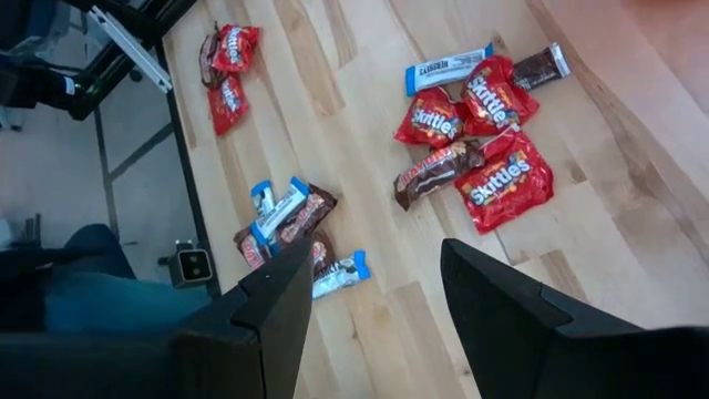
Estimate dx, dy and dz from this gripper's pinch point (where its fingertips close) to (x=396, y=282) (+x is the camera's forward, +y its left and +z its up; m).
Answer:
(0.268, -0.034, -0.070)

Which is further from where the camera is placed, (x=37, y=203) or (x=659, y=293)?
(x=37, y=203)

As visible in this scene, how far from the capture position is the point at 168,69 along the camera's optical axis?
616 millimetres

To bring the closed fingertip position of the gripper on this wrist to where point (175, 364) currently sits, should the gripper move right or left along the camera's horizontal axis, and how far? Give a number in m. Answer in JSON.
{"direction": "left", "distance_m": 0.029}

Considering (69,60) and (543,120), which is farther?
(69,60)

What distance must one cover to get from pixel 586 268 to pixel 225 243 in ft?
1.403

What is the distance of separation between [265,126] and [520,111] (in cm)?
31.9

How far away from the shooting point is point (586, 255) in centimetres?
29.8

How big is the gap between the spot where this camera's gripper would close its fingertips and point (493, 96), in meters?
0.261

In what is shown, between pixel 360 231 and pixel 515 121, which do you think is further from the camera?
pixel 360 231

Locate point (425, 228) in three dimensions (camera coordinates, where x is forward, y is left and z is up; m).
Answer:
(0.367, -0.074, -0.032)

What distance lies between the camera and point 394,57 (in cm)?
40.4

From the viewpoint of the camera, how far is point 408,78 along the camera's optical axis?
38.5 cm

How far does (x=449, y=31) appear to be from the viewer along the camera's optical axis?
375mm

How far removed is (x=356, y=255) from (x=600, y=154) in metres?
0.245

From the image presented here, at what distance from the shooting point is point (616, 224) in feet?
0.950

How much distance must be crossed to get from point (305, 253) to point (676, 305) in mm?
315

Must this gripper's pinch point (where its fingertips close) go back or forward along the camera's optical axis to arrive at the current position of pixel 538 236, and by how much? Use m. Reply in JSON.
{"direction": "forward", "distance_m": 0.207}

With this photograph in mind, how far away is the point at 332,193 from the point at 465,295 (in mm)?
344

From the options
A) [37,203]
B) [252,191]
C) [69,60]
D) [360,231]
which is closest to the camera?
[360,231]

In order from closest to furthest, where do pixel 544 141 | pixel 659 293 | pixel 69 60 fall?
1. pixel 659 293
2. pixel 544 141
3. pixel 69 60

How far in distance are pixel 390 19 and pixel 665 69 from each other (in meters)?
0.263

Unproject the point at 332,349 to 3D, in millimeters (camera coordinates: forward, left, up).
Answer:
(406, 23, -172)

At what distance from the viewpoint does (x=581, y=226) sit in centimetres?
30.1

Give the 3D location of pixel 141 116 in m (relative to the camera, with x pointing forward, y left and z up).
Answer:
(2.124, 1.260, 0.480)

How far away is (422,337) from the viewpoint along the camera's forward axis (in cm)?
35.8

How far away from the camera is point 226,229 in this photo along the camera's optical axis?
50.6 cm
